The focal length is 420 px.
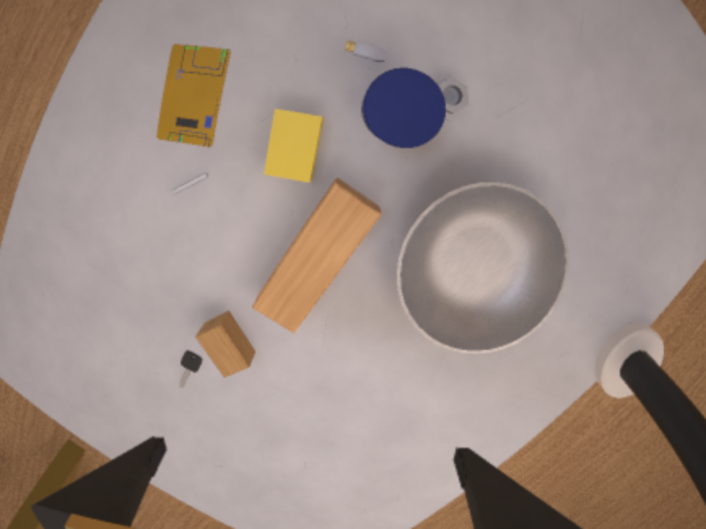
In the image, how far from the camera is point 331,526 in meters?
0.499

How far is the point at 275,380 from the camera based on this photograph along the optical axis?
1.356ft

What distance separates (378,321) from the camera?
0.390 m

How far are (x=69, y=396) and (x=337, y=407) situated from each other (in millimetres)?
346

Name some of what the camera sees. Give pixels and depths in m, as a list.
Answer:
- nut (459,90): 0.311 m
- plug (366,51): 0.305 m
- card (192,95): 0.319 m
- cylinder (404,108): 0.262 m
- bowl (482,267): 0.367 m
- block (316,254): 0.333 m

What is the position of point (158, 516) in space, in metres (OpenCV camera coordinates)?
(-0.809, 1.036, 1.387)

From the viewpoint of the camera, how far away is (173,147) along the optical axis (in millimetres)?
334

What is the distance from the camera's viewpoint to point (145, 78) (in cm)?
31.3

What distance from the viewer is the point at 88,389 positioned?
1.391ft

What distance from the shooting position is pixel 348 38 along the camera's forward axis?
0.306 meters

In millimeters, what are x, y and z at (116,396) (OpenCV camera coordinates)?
(-282, 152, 426)

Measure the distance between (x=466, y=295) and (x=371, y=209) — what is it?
4.99 inches

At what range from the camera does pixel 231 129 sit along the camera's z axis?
331 millimetres

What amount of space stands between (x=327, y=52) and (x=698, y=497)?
2.522 m

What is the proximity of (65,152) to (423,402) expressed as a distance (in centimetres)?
44.6

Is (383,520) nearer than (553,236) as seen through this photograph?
No
